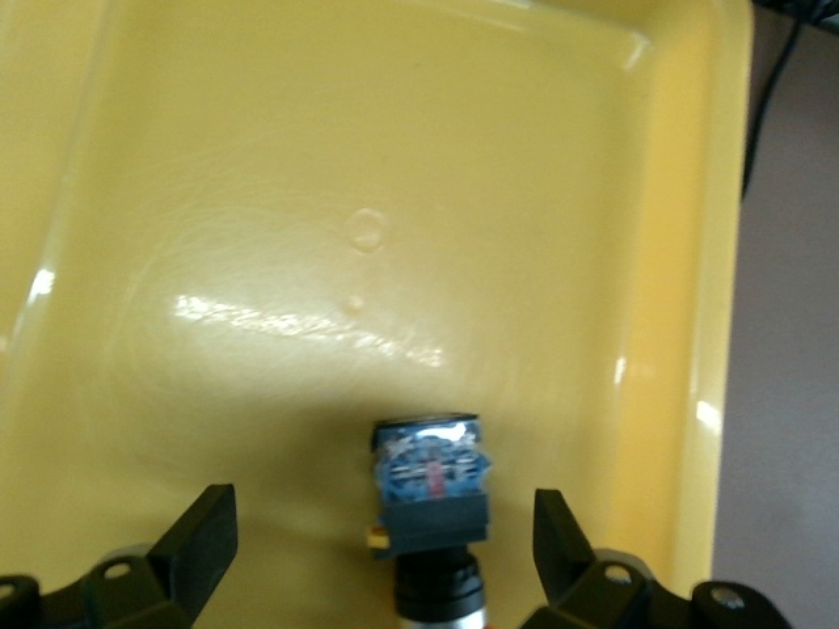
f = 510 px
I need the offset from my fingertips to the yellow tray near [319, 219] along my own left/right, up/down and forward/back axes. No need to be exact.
left 3 cm, up 9 cm and forward 4 cm

